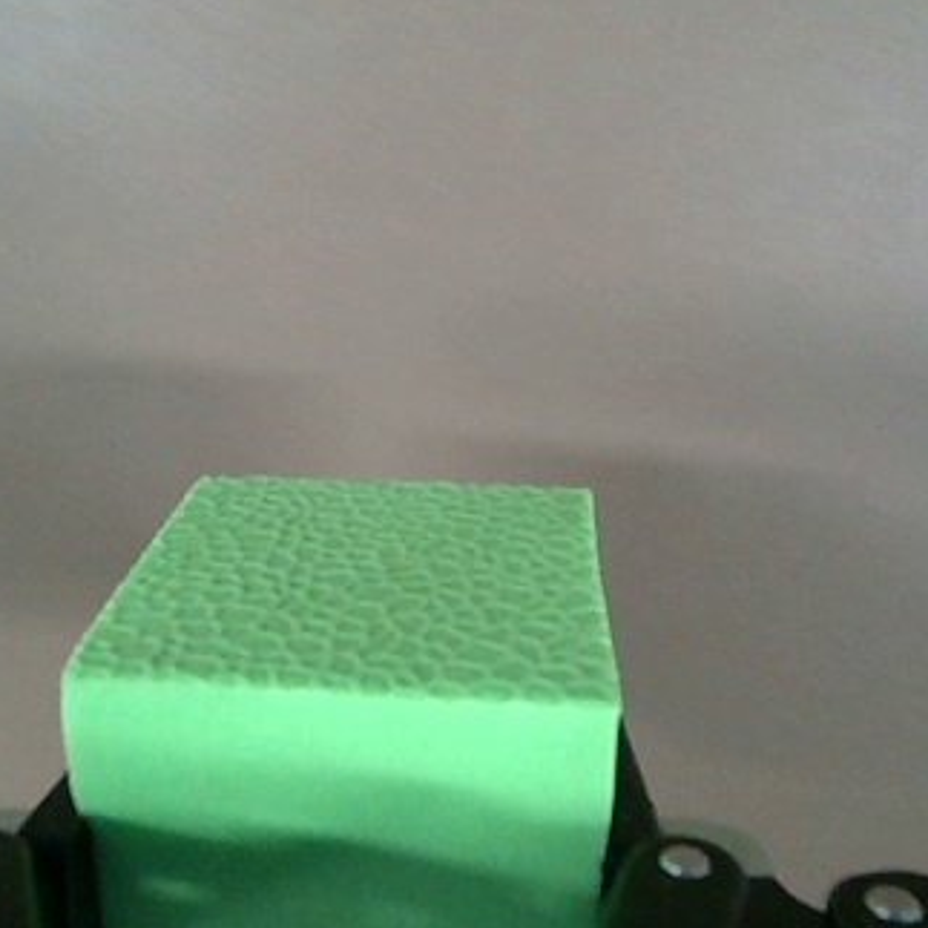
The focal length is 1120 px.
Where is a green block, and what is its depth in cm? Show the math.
Pixel: (343, 693)
Edges: (70, 762), (613, 762)
Size in pixels = 613 - 70 = 543 px
True size: about 5.5 cm
Depth = focal length * true size / size in pixels = 1120 * 5.5 / 543 = 11.3 cm
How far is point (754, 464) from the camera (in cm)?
28.6
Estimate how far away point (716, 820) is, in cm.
30.4
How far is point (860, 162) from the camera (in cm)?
27.3
